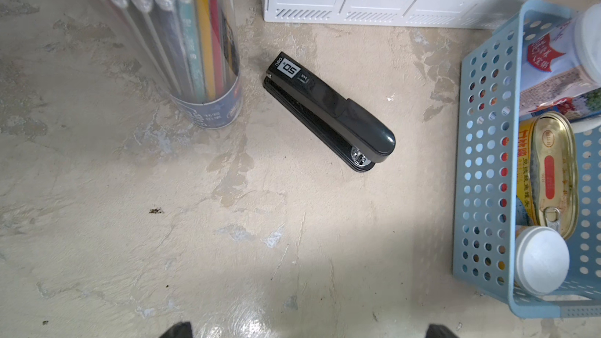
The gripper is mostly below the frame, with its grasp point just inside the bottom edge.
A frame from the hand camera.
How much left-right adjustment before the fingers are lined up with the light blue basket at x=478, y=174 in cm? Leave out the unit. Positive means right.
19.5
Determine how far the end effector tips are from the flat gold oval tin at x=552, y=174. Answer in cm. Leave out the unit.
37.2
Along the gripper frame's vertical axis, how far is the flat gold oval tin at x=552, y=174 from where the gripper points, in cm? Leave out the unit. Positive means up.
-2.6
